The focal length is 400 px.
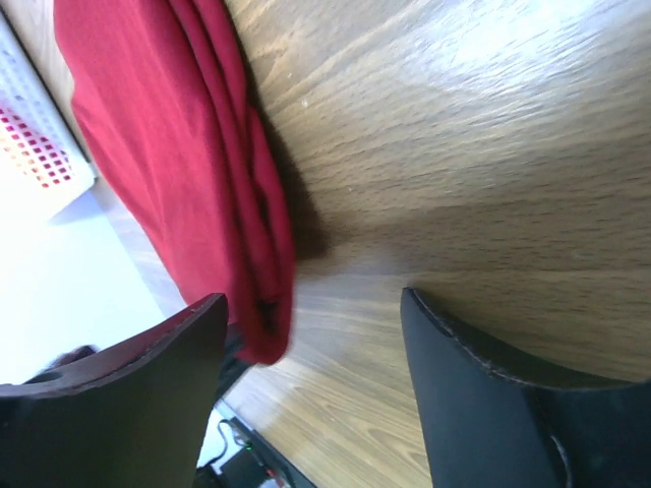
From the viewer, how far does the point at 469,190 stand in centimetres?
10.7

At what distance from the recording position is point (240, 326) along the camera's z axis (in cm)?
16.5

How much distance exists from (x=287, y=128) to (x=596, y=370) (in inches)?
5.02

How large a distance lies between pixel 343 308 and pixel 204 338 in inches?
3.39

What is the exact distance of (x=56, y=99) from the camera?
50.1 centimetres

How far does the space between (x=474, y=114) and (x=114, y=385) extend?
95 mm

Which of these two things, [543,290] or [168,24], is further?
[168,24]

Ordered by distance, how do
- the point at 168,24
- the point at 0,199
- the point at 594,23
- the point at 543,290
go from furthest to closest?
1. the point at 0,199
2. the point at 168,24
3. the point at 543,290
4. the point at 594,23

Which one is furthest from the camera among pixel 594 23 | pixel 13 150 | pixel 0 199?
pixel 0 199

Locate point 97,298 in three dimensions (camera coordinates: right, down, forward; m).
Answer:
(-0.431, 0.096, 0.746)

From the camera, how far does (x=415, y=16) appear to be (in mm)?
94

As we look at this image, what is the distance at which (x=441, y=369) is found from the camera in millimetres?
97

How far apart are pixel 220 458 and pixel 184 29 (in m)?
0.643

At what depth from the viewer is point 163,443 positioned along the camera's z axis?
0.295 feet

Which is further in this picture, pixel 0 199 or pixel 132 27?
pixel 0 199

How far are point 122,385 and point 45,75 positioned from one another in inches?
22.18

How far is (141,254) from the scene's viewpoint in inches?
24.41

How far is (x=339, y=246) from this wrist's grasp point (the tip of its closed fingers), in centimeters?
3.0

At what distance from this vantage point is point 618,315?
0.092 metres

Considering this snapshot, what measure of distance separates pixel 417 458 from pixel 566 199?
17.6cm

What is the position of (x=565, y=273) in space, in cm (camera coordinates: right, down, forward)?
(5.8, 0.7, 9.8)

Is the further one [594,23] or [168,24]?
[168,24]

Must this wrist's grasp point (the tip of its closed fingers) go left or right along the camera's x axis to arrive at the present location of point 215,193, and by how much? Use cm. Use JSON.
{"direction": "left", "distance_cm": 4.0}

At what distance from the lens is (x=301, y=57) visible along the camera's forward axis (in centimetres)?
13.1

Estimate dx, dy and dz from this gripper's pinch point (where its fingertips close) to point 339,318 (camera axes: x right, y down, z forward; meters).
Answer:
(0.011, 0.017, 0.054)

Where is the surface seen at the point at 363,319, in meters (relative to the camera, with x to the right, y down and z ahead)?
(0.017, 0.033, 0.184)

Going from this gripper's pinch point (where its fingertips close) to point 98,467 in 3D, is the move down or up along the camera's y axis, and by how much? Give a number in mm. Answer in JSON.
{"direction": "down", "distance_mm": 18}
